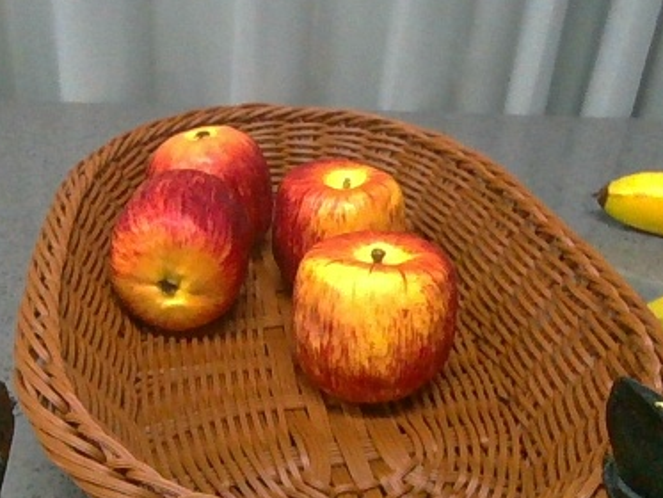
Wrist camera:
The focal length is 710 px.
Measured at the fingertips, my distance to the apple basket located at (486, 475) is 18.9 cm.
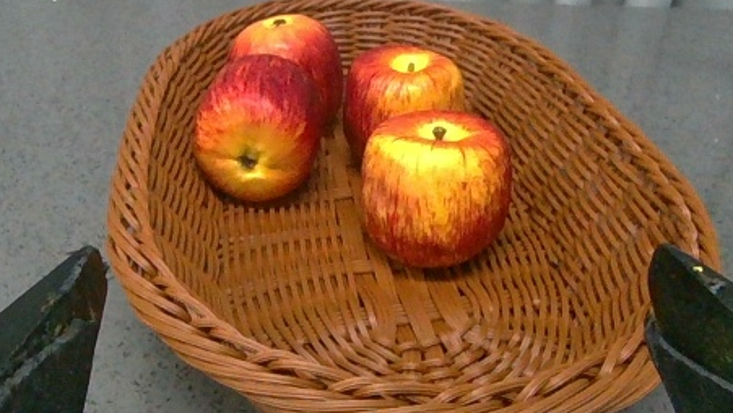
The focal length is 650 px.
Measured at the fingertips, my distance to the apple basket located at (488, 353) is 17.5 cm.
